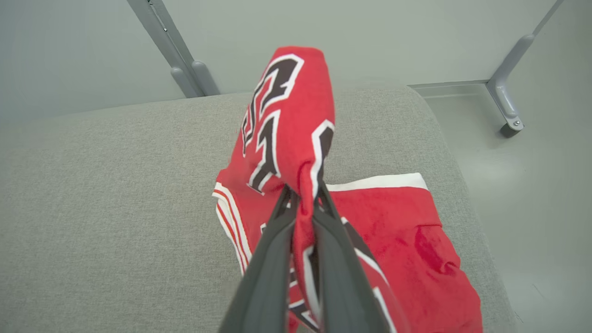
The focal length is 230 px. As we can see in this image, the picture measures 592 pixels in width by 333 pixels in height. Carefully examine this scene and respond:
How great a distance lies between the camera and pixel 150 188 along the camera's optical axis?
0.315 m

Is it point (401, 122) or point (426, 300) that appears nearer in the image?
point (426, 300)

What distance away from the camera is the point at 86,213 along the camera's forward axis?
0.304m

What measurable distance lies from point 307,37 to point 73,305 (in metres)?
0.687

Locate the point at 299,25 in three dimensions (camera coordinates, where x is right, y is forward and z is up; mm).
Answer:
(8, 579, 363)

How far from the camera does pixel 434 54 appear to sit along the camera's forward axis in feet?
2.169

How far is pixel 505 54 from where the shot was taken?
2.176 ft

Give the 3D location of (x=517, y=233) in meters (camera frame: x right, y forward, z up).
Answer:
(0.600, 0.597, -0.180)

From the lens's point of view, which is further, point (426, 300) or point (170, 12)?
point (170, 12)

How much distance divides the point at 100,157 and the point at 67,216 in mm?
98

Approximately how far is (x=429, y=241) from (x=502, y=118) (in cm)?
84.7

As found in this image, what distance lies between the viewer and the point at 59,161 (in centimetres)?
35.8

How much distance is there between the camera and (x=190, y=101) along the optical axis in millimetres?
431

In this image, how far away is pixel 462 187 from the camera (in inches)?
11.70

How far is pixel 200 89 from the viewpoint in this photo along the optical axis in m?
0.754

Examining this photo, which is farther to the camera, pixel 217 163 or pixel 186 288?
pixel 217 163

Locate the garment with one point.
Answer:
(286, 125)

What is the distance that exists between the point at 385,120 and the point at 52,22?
814mm
